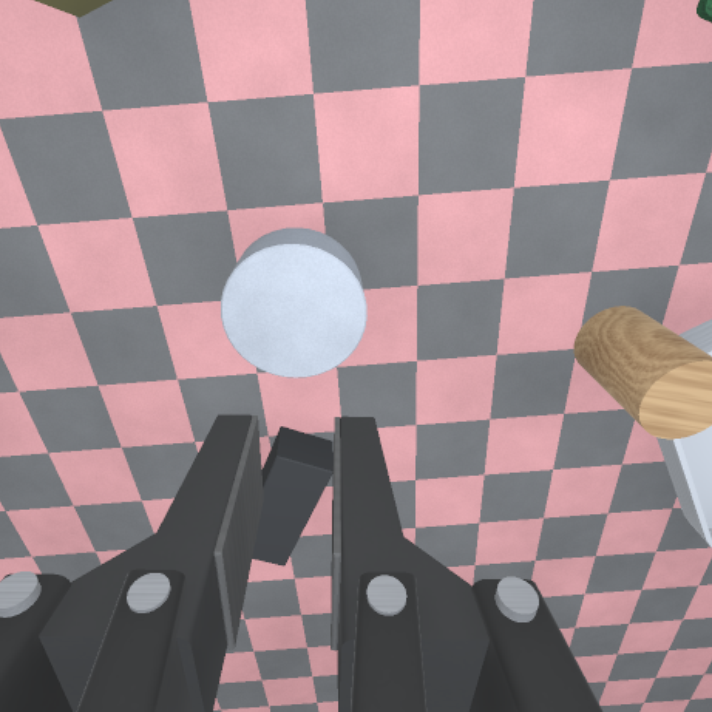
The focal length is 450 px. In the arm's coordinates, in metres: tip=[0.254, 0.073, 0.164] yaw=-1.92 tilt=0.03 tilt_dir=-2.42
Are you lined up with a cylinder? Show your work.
Cylinder: pixel (294, 303)
Spot straight below the gripper: (309, 305)
Offset right in the picture ≈ -0.005 m
Offset up in the picture ≈ 0.000 m
Picture right, in the arm's axes = (cos(yaw), sin(yaw)) = (cos(-1.92), sin(-1.92)) = (-0.342, -0.940)
Picture up, in the arm's axes = (-sin(yaw), cos(yaw)) = (0.940, -0.342)
Move = offset right * picture right + offset up * picture up = -0.005 * (-0.342, -0.940) + 0.000 * (0.940, -0.342) = (0.002, 0.005) m
Goal = tip + move = (0.254, 0.073) + (0.002, 0.005) = (0.256, 0.078) m
Length of the move = sqrt(0.002^2 + 0.005^2) = 0.005 m
Lined up (within 0.02 m)? 0.005 < 0.02, so yes
